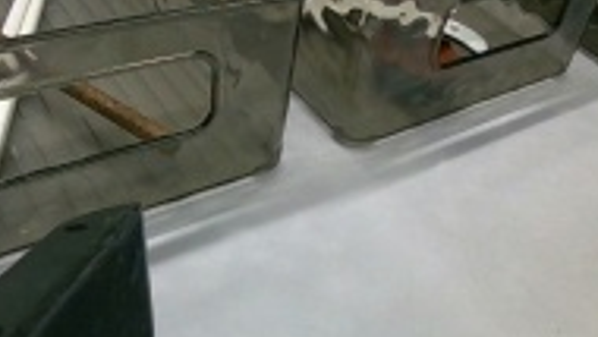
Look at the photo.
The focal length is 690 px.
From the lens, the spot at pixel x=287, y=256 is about 237 mm away.
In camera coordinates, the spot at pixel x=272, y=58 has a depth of 230 mm.
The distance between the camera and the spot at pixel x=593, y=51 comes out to 372 mm.
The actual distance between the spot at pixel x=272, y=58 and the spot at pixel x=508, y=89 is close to 148 mm.
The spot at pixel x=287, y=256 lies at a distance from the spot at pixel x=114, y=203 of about 61 mm.
